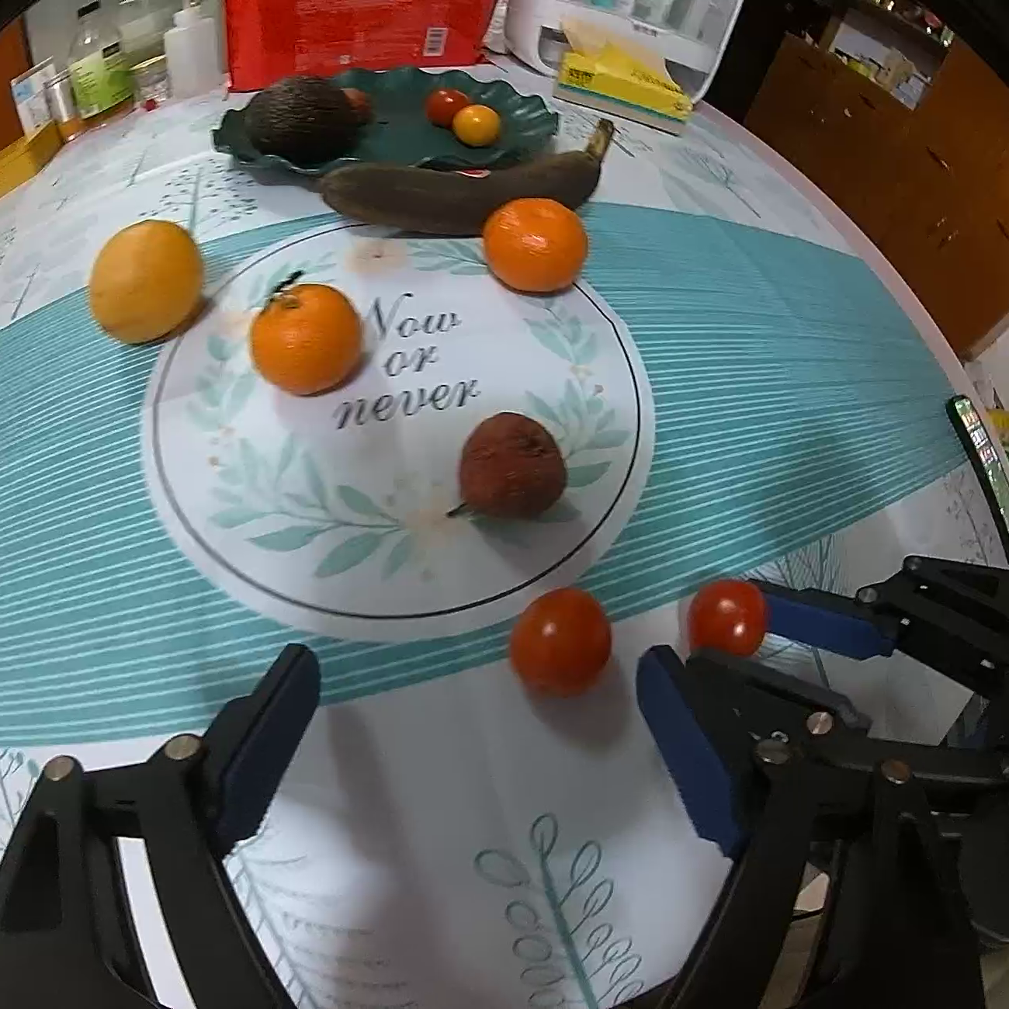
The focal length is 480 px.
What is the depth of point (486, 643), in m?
0.14
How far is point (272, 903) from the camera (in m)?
0.10
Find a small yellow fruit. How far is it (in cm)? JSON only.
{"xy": [145, 289], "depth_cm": 13.3}
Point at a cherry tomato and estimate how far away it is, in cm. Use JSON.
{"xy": [563, 636], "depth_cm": 11.8}
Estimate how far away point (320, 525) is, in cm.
14.2
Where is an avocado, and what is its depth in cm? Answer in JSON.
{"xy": [309, 131], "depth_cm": 18.6}
